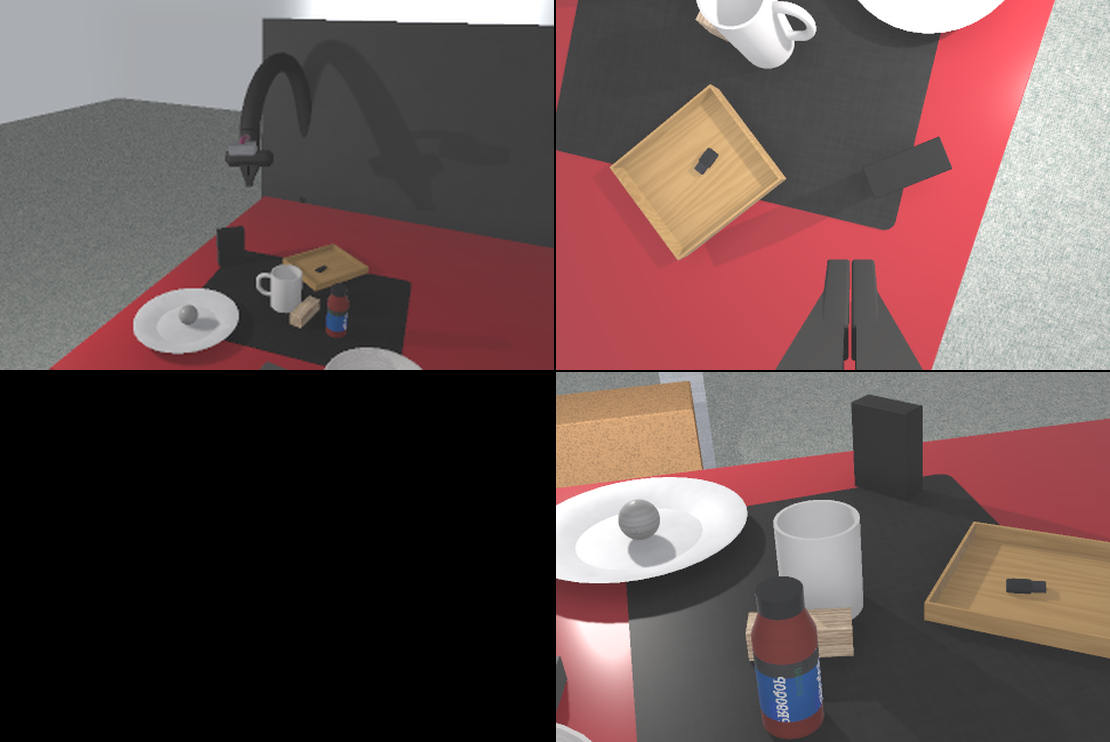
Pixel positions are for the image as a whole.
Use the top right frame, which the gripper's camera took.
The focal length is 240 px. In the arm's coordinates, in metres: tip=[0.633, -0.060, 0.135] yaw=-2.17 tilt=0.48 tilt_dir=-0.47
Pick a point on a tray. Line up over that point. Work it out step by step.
Tray: pixel (688, 191)
Where the gripper would land: (861, 208)
Error right in the picture ≈ -0.223 m
Error up in the picture ≈ 0.016 m
Picture right, in the arm's axes = (cos(yaw), sin(yaw)) = (cos(-2.17), sin(-2.17)) = (-0.564, -0.826)
Picture up, in the arm's axes = (-sin(yaw), cos(yaw)) = (0.826, -0.564)
Move = error right * picture right + error up * picture up = -0.223 * (-0.564, -0.826) + 0.016 * (0.826, -0.564) = (0.139, 0.175) m
New position = tip + move = (0.633, -0.060) + (0.139, 0.175) = (0.772, 0.115) m
Distance to move = sqrt(0.139^2 + 0.175^2) = 0.223 m
Lined up before the move (within 0.02 m)? 0.223 >= 0.02, so no
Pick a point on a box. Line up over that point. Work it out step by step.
Box: pixel (907, 168)
Where the gripper would land: (861, 208)
Error right in the picture ≈ 0.039 m
Error up in the picture ≈ 0.049 m
Picture right, in the arm's axes = (cos(yaw), sin(yaw)) = (cos(-2.17), sin(-2.17)) = (-0.564, -0.826)
Picture up, in the arm's axes = (-sin(yaw), cos(yaw)) = (0.826, -0.564)
Move = error right * picture right + error up * picture up = 0.039 * (-0.564, -0.826) + 0.049 * (0.826, -0.564) = (0.018, -0.060) m
New position = tip + move = (0.633, -0.060) + (0.018, -0.060) = (0.651, -0.120) m
Distance to move = sqrt(0.018^2 + (-0.060)^2) = 0.063 m
Lined up before the move (within 0.02 m)? 0.063 >= 0.02, so no
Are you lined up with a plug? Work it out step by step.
Plug: pixel (706, 160)
Where the gripper would land: (861, 208)
Error right in the picture ≈ -0.195 m
Error up in the picture ≈ 0.056 m
Picture right, in the arm's axes = (cos(yaw), sin(yaw)) = (cos(-2.17), sin(-2.17)) = (-0.564, -0.826)
Picture up, in the arm's axes = (-sin(yaw), cos(yaw)) = (0.826, -0.564)
Move = error right * picture right + error up * picture up = -0.195 * (-0.564, -0.826) + 0.056 * (0.826, -0.564) = (0.156, 0.129) m
New position = tip + move = (0.633, -0.060) + (0.156, 0.129) = (0.789, 0.069) m
Distance to move = sqrt(0.156^2 + 0.129^2) = 0.202 m
Lined up (within 0.02 m)? 0.202 >= 0.02, so no
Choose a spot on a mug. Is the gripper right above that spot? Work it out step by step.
Mug: pixel (740, 0)
Where the gripper would land: (861, 208)
Error right in the picture ≈ -0.139 m
Error up in the picture ≈ 0.234 m
Picture right, in the arm's axes = (cos(yaw), sin(yaw)) = (cos(-2.17), sin(-2.17)) = (-0.564, -0.826)
Picture up, in the arm's axes = (-sin(yaw), cos(yaw)) = (0.826, -0.564)
Move = error right * picture right + error up * picture up = -0.139 * (-0.564, -0.826) + 0.234 * (0.826, -0.564) = (0.272, -0.017) m
New position = tip + move = (0.633, -0.060) + (0.272, -0.017) = (0.905, -0.077) m
Distance to move = sqrt(0.272^2 + (-0.017)^2) = 0.273 m
Lined up (within 0.02 m)? 0.273 >= 0.02, so no
